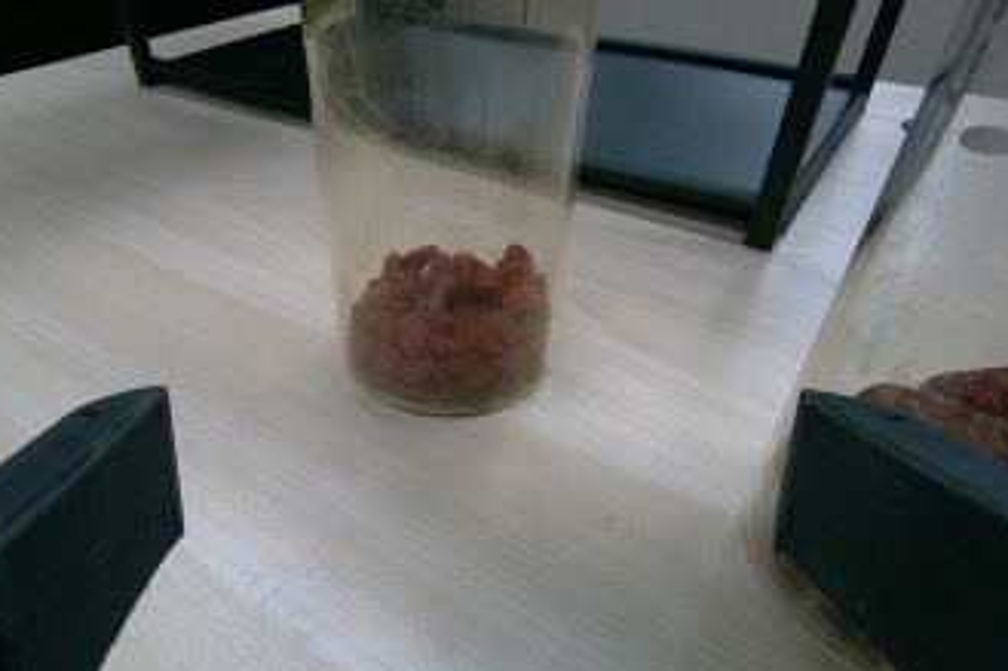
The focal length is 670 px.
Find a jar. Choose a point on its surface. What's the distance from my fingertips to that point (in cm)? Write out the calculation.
Where the fingertips would meet: pixel (468, 407), depth ≈ 11.2 cm
Jar: pixel (445, 81), depth ≈ 13.5 cm
Ahead = object depth − fingertip depth = 13.5 − 11.2 = 2.3 cm
Right of the fingertips ≈ -0.3 cm
Down from the fingertips ≈ -6.5 cm
Distance = √(ahead² + right² + down²) = √(2.3² + (-0.3)² + (-6.5)²) = 6.9 cm
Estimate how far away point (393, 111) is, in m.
0.139
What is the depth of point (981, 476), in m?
0.067
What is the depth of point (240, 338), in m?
0.217
